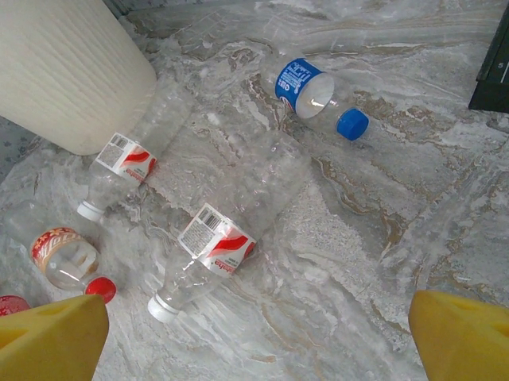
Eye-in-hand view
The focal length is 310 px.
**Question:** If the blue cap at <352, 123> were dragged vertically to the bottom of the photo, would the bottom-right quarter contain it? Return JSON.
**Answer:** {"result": "yes"}

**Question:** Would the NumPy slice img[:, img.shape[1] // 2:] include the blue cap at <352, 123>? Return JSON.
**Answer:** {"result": "yes"}

